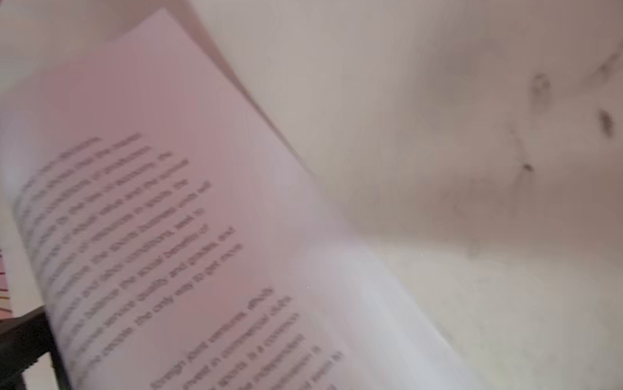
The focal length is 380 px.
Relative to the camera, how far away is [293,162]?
0.142 meters

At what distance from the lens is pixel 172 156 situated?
16.7 centimetres

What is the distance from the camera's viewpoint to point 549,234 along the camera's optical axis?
0.084m

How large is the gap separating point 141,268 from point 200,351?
0.126 feet

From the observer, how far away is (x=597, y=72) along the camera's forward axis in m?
0.078

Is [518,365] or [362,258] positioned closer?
[518,365]

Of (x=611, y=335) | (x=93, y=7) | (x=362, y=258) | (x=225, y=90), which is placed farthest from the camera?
(x=93, y=7)

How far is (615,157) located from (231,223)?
120 millimetres

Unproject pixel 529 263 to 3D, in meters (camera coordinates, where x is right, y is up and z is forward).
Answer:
(0.052, -0.016, 0.087)

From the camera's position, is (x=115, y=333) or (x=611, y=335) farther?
(x=115, y=333)

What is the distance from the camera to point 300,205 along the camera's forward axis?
13.9 centimetres

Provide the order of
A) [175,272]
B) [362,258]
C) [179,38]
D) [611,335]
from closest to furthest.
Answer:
[611,335] → [362,258] → [175,272] → [179,38]

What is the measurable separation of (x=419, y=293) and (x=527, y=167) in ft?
0.143

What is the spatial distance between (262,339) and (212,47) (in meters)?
0.114

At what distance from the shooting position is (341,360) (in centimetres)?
12.2

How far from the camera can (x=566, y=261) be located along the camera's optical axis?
0.082 m

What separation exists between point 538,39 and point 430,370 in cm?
8.4

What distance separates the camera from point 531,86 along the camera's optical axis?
87 millimetres

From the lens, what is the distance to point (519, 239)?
0.089m

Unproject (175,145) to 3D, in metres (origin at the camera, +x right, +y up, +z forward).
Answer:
(-0.056, 0.018, 0.169)

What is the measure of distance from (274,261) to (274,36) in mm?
75

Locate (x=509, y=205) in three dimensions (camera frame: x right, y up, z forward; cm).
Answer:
(4.8, -0.3, 9.1)

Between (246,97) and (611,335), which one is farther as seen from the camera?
(246,97)
